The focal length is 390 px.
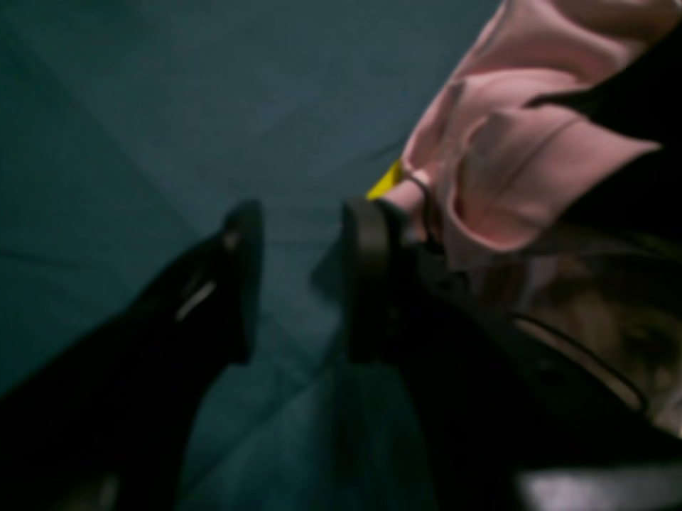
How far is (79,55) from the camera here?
173mm

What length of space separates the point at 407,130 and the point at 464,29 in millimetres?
64

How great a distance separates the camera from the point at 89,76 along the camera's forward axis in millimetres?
173

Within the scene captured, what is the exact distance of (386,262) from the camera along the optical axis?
0.299ft

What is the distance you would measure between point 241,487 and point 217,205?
0.443 ft

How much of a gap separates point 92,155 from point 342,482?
0.20 metres

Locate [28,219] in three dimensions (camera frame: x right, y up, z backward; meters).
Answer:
(-0.142, 0.016, -0.166)

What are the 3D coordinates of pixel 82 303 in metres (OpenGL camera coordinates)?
(-0.119, -0.022, -0.169)

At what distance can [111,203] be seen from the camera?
173 mm

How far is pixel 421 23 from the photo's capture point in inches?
8.04

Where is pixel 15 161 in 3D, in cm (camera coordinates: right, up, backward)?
(-14.9, 4.3, -16.6)

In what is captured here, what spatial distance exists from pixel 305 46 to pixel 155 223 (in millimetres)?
114

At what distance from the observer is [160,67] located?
179 mm

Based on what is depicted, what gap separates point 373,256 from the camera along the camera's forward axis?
9.1 centimetres

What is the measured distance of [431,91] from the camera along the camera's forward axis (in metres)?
0.20

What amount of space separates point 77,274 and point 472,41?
229 mm

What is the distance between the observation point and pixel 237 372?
7.09 inches

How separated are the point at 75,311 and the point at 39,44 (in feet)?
0.41
